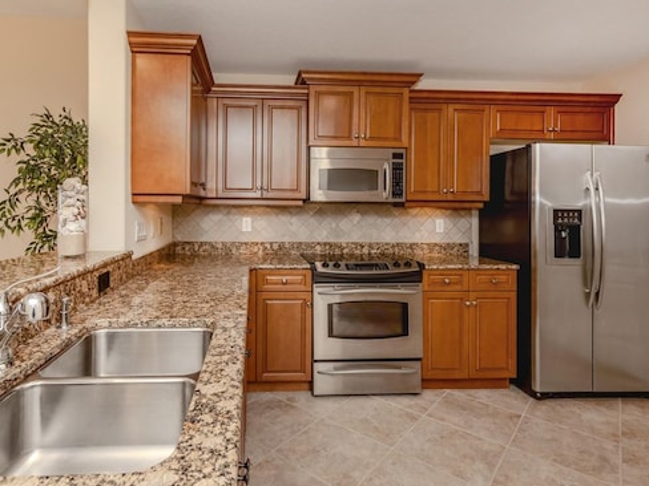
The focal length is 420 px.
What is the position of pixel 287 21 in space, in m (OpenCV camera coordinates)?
(-0.22, -1.32, 2.50)

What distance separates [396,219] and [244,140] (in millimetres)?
1431

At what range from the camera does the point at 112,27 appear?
2114 millimetres

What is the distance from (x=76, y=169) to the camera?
1.99m

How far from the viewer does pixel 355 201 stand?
10.3ft

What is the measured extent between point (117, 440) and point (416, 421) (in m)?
2.00

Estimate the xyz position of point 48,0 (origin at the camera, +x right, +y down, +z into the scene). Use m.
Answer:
(-1.63, -1.43, 2.38)

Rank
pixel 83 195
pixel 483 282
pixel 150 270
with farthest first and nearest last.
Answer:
pixel 483 282 → pixel 150 270 → pixel 83 195

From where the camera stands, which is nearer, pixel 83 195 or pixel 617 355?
pixel 83 195

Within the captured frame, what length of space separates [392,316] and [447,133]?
150 centimetres

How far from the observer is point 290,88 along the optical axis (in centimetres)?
309

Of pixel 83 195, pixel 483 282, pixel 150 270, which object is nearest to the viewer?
pixel 83 195

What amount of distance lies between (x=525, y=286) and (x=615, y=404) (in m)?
0.94

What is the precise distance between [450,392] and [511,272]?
96cm

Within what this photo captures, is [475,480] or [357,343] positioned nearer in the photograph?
[475,480]

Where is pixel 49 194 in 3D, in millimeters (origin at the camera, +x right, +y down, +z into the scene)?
(-1371, -242, 1990)

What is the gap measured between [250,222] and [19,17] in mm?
2036

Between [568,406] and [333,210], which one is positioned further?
[333,210]

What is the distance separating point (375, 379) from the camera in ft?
9.41

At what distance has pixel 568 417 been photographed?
2.64 m

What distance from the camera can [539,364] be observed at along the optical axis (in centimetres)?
289

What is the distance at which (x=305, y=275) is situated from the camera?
2.88m

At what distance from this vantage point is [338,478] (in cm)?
192
